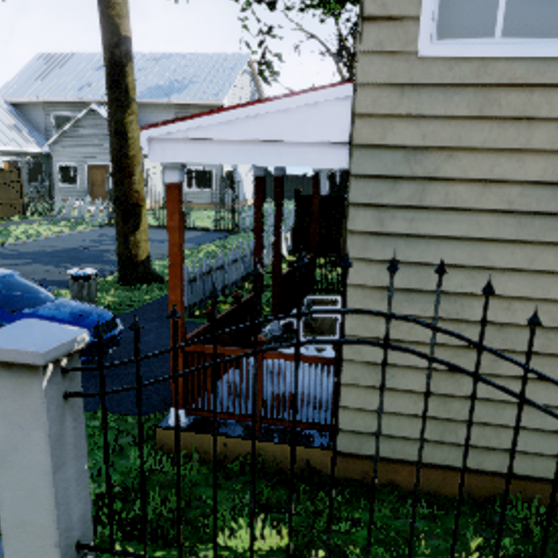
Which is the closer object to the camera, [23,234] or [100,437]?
[100,437]

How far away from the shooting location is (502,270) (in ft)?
19.5

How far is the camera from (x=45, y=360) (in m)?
3.07

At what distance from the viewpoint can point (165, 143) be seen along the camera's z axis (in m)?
6.54

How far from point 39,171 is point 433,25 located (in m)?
41.8

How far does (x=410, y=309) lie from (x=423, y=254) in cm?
52

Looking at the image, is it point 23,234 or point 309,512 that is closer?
point 309,512

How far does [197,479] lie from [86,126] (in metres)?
37.0

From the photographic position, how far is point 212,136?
21.0ft

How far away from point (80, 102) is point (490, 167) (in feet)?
136

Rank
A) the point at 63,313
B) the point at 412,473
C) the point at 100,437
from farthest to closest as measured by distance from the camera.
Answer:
the point at 63,313 → the point at 100,437 → the point at 412,473

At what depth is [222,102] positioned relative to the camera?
40.7 meters

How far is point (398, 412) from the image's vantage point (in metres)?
6.36

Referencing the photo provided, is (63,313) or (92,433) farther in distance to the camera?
(63,313)

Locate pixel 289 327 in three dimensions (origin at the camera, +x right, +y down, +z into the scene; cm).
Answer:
(18, 95, 1166)

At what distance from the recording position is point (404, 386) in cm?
629

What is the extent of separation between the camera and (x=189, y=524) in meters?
5.72

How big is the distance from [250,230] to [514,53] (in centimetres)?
2819

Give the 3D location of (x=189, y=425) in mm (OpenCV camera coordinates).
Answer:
(-1002, 1672, 7117)

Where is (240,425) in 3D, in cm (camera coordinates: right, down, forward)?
(-44, 168, 716)

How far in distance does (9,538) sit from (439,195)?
4433mm

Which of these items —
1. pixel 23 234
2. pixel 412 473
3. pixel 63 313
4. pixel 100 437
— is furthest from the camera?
pixel 23 234

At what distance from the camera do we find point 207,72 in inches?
1729
